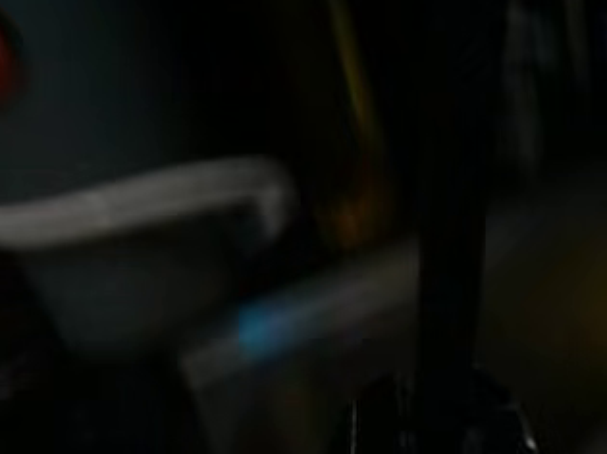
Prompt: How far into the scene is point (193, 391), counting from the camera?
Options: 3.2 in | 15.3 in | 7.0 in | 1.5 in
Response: 15.3 in

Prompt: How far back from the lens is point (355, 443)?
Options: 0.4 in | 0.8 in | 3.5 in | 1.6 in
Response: 3.5 in

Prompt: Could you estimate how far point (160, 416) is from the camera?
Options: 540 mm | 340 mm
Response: 340 mm

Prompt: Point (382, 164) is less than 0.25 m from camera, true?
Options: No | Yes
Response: No

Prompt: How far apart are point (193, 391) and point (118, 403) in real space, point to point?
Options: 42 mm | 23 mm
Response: 42 mm

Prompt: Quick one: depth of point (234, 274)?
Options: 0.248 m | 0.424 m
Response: 0.424 m

